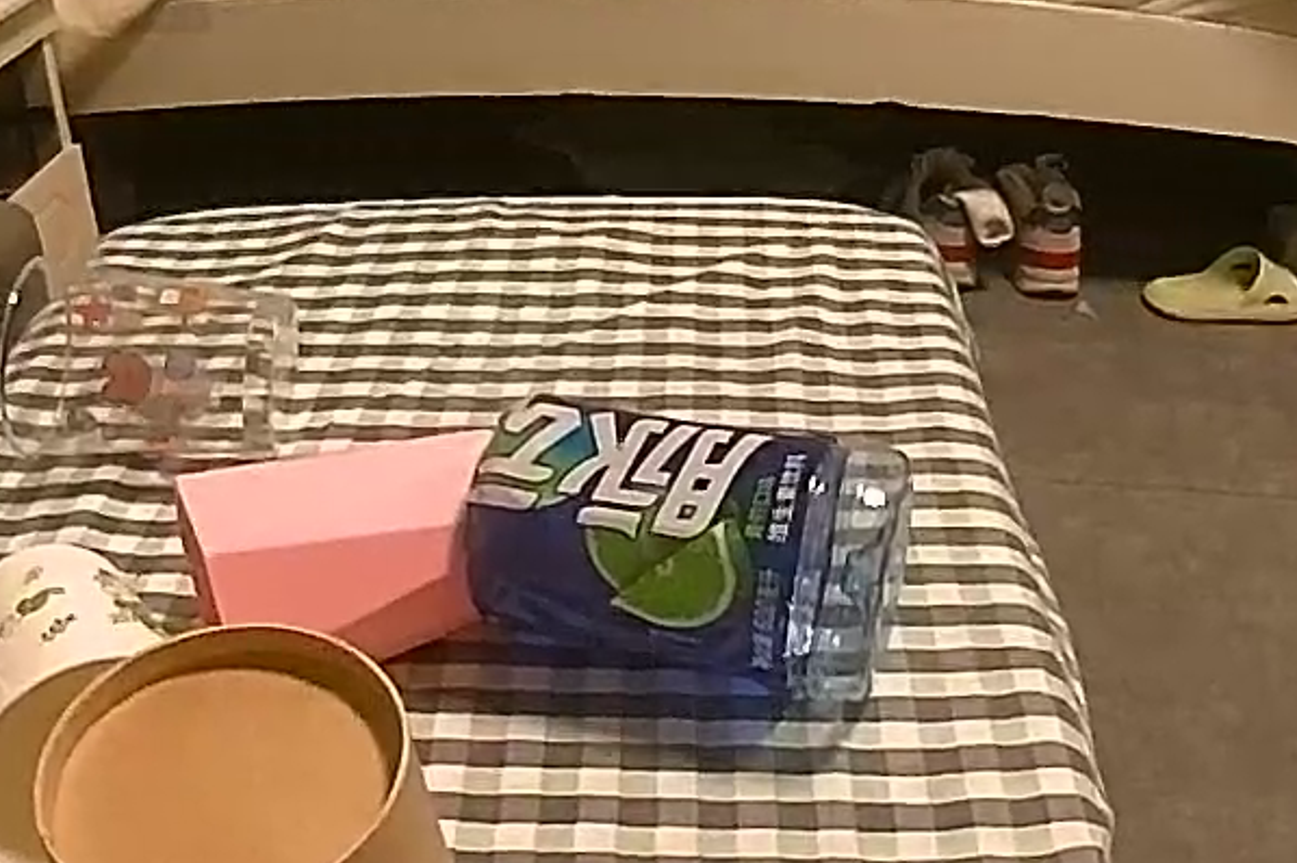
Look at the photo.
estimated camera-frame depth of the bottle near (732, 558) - 12.9 in
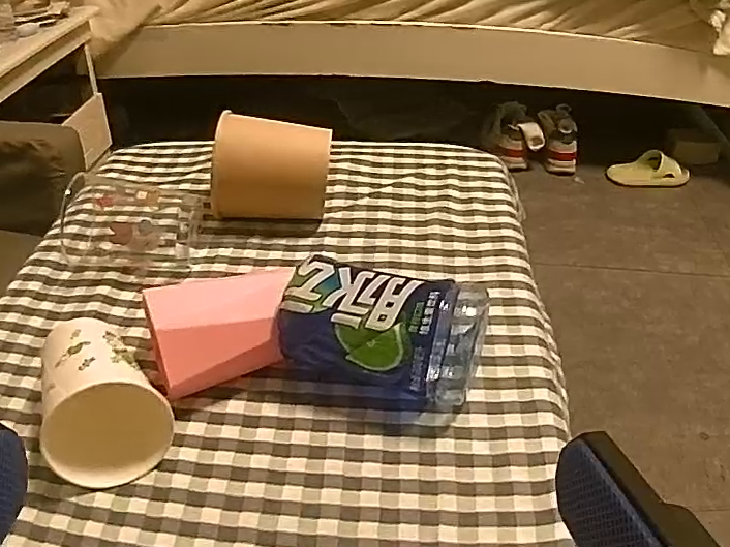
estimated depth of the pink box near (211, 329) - 13.8 in
